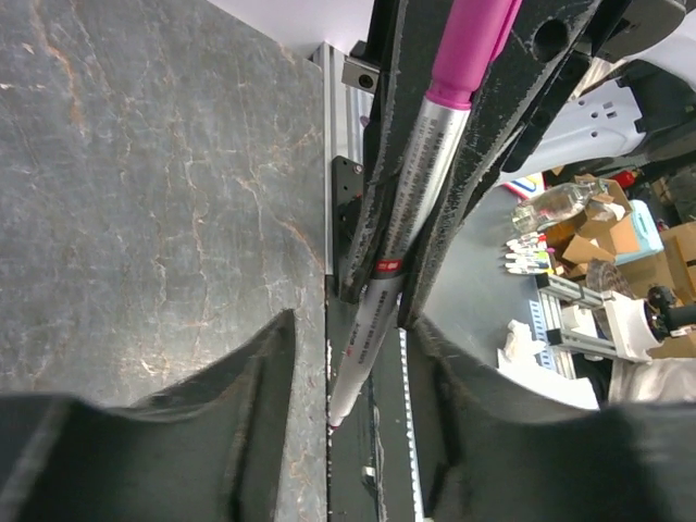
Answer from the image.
For my depth test, please say which of the marker near (422,152) and the spot at (75,168) is the farther object. The more distant is the spot at (75,168).
How far away does the spot at (38,22) sit from the point where this was shot? That's 15.1 inches.
depth check: the spot at (35,364) vs the spot at (430,334), which is farther The spot at (35,364).
